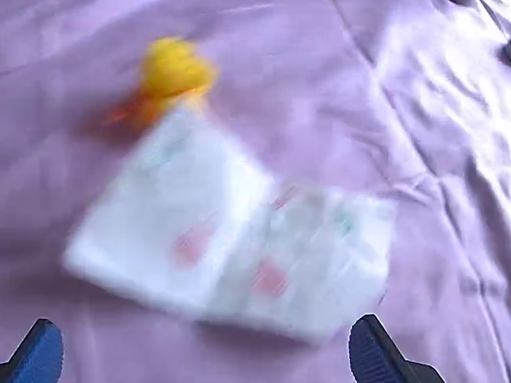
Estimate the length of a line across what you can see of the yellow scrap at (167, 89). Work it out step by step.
Actual size: about 5.3 cm
Edges: (146, 128), (193, 44)
Apparent size = sqrt((193 - 146)^2 + (128 - 44)^2) = 96 px
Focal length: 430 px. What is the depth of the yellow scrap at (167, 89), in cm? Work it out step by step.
Distance = focal length * actual size / apparent size = 430 * 5.3 / 96 = 23.7 cm
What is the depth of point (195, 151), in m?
0.192
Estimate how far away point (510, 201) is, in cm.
27.2
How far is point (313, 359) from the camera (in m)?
0.202
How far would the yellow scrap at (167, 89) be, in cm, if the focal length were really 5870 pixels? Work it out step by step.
Distance = focal length * actual size / apparent size = 5870 * 5.3 / 96 = 324.1 cm
